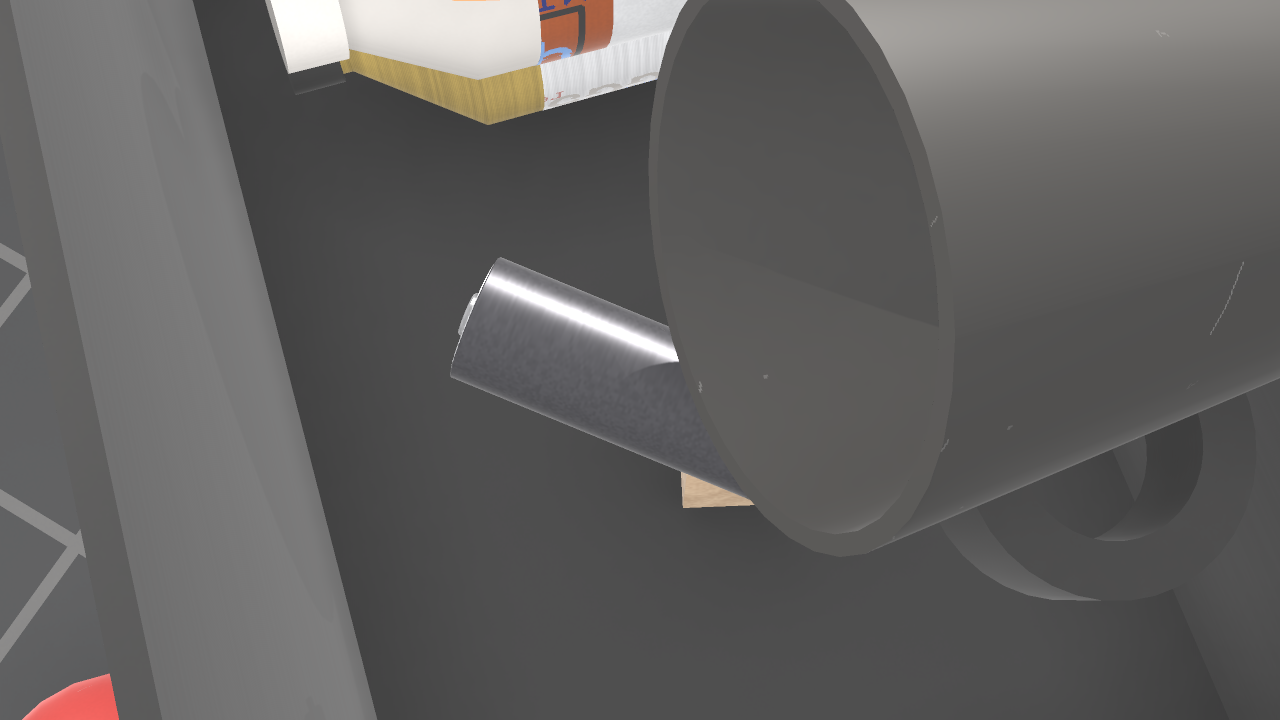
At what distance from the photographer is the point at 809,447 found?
240mm

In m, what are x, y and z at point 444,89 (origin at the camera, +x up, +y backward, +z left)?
(0.066, -0.407, 0.048)

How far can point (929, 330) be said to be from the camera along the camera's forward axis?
256mm

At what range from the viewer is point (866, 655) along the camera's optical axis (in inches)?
15.57

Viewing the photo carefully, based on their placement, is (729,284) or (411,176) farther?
(411,176)

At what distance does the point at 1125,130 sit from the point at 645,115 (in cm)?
26.1

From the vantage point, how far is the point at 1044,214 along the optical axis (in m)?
0.186

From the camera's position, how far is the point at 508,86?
403 mm

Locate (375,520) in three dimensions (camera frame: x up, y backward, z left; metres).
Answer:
(-0.039, -0.406, 0.065)

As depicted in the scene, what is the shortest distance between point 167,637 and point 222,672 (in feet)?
0.093

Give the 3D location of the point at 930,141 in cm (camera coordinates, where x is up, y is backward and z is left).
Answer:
(2.4, -18.0, -3.2)

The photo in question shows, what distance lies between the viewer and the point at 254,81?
449 millimetres

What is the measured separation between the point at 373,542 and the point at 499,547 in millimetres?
31

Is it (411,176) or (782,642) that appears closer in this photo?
(782,642)

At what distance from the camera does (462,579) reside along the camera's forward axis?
401 mm

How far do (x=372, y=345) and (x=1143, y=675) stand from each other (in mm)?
206

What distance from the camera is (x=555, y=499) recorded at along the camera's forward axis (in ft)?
1.340

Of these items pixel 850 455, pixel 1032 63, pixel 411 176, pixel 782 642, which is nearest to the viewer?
pixel 1032 63

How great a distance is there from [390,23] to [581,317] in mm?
108

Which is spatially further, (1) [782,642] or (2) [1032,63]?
(1) [782,642]

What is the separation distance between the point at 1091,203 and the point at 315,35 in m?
0.194

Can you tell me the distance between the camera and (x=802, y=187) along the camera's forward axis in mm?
252

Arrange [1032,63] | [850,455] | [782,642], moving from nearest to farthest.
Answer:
[1032,63] → [850,455] → [782,642]
